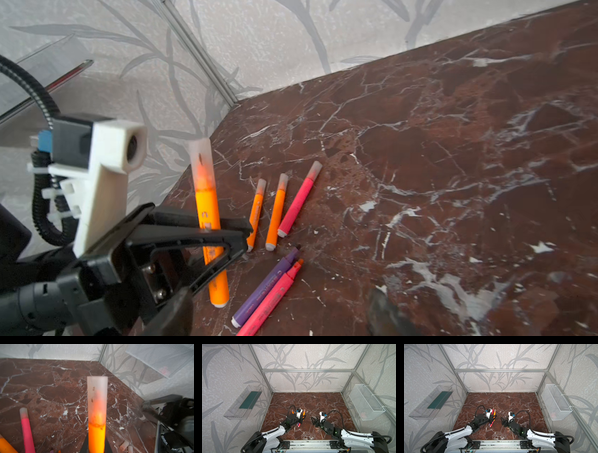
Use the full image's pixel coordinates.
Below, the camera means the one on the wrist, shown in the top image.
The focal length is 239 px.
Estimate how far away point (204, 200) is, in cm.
17.5
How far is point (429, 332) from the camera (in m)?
0.209
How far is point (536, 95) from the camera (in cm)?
29.7
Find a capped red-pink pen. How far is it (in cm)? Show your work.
Location: (299, 202)
Endpoints: (280, 236), (318, 162)
Size in pixels = √((318 - 280)² + (236 - 162)²) = 83 px
Physical size ≈ 13.4 cm
Depth = focal length × physical size / size in pixels = 239 × 13.4 / 83 = 38.6 cm
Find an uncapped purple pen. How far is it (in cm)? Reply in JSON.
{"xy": [265, 286], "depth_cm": 30.7}
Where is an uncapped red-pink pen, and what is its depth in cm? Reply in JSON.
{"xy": [258, 316], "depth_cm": 28.7}
